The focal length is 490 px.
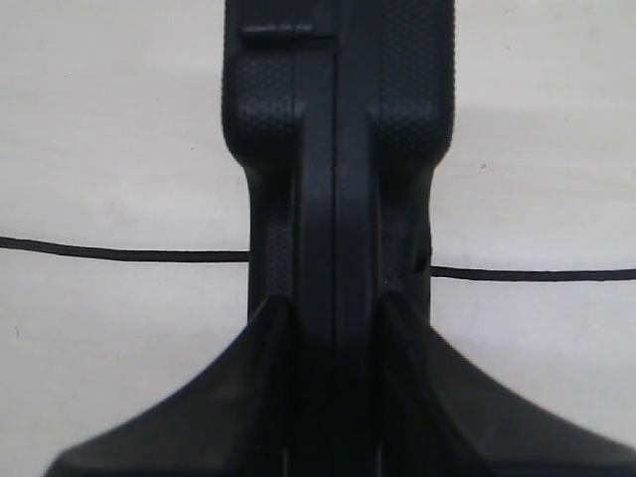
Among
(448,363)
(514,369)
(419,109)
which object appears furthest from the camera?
(514,369)

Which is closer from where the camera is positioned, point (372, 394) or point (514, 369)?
point (372, 394)

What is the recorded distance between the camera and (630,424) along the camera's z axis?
0.302 metres

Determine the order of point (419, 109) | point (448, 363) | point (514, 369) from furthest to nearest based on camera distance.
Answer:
point (514, 369)
point (419, 109)
point (448, 363)

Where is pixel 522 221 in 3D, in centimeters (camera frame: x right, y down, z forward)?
(13.4, 0.2, 32.2)

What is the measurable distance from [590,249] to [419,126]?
0.262 meters

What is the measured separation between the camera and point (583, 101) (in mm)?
328

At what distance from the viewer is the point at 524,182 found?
325 millimetres

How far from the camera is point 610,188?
320 mm

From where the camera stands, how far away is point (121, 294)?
338 mm

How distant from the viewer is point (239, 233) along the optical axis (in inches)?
13.18

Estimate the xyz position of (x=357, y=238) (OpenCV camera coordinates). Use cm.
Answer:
(0.9, 0.4, 10.3)

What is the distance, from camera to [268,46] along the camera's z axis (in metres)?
0.111

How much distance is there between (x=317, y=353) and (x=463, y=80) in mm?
282

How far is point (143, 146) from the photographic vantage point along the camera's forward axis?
1.144 feet

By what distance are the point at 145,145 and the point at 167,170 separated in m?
0.025

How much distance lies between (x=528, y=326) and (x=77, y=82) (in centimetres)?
35.4

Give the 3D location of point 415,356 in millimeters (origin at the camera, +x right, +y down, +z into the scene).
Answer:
(17, 23, 84)

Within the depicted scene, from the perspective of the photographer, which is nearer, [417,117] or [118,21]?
[417,117]

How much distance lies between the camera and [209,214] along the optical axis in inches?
13.33

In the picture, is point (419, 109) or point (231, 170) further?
point (231, 170)

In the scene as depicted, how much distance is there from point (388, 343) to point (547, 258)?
0.845ft
